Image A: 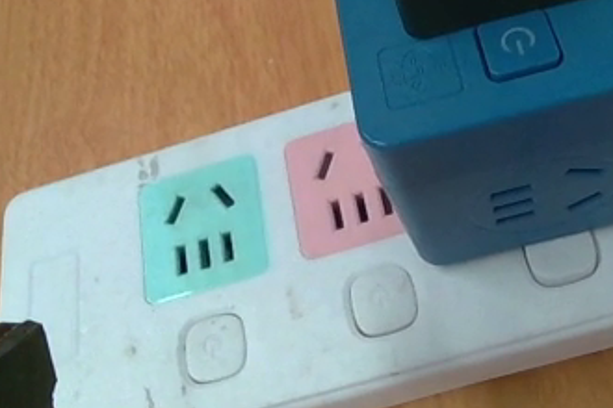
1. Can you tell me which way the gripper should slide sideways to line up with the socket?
left
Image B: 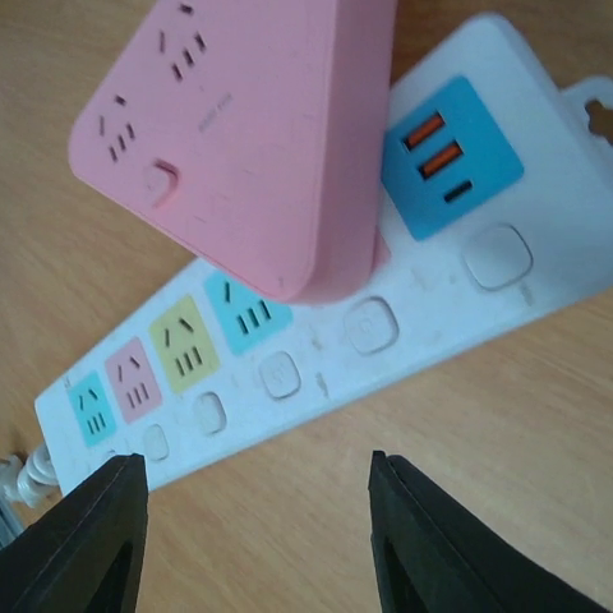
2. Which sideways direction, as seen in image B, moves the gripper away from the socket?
left
